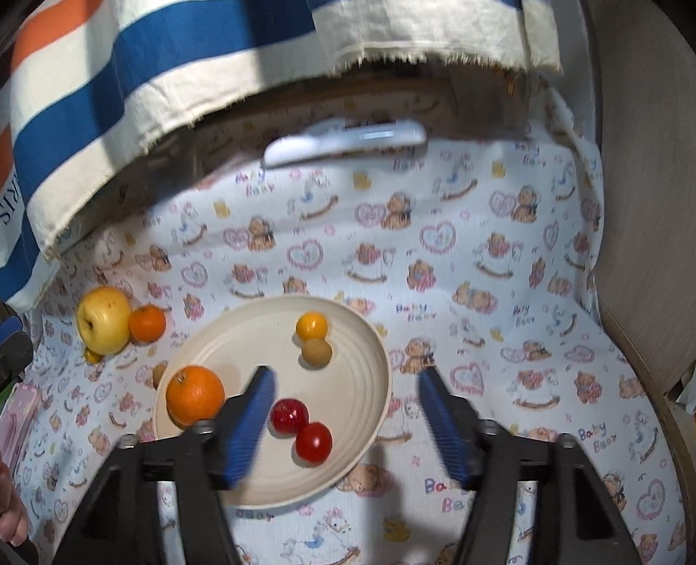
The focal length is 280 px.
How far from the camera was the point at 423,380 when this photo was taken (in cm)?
10.5

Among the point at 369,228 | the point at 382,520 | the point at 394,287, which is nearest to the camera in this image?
the point at 382,520

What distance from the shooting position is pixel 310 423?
0.544 ft

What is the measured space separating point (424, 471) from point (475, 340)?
0.440 ft

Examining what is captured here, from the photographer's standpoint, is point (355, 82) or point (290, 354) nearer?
point (290, 354)

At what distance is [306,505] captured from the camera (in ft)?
0.442

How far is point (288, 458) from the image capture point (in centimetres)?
16.0

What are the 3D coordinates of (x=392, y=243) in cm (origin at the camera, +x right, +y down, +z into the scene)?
(4.3, -3.8, 27.3)

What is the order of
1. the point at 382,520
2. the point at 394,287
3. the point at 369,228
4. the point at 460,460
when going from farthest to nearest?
the point at 394,287, the point at 369,228, the point at 382,520, the point at 460,460

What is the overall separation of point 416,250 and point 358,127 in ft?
0.431

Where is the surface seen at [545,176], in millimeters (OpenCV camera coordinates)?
(197, -109, 218)

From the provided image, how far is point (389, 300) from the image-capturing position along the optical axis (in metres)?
0.283

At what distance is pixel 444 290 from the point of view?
283 millimetres

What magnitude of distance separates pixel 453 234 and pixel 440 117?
0.155m

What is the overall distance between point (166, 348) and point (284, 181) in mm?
231

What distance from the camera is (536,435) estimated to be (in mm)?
150

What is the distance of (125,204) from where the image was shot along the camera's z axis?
32.0cm

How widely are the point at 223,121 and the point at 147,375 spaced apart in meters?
0.330

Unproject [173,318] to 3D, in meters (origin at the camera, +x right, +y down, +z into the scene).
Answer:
(-0.222, 0.044, 0.308)

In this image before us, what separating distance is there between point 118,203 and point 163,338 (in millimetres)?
235

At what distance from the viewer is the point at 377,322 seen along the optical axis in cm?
26.3

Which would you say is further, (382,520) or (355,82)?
(355,82)

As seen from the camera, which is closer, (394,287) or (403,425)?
(403,425)
